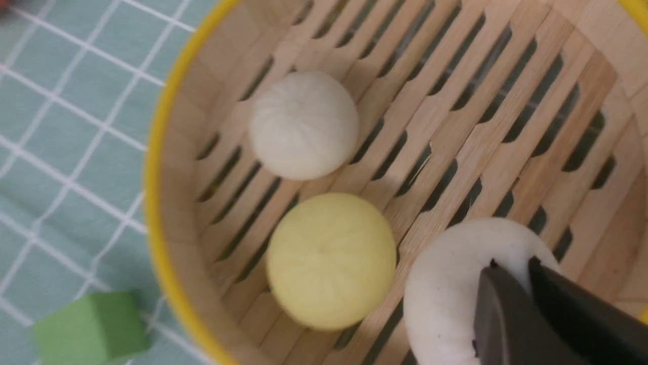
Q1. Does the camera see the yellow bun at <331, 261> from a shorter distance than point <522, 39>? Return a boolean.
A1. true

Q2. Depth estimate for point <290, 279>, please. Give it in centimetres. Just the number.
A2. 21

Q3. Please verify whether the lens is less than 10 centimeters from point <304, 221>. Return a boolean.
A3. false

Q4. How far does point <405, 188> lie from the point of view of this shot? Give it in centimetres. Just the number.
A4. 24

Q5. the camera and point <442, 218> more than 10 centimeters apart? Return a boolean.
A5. true

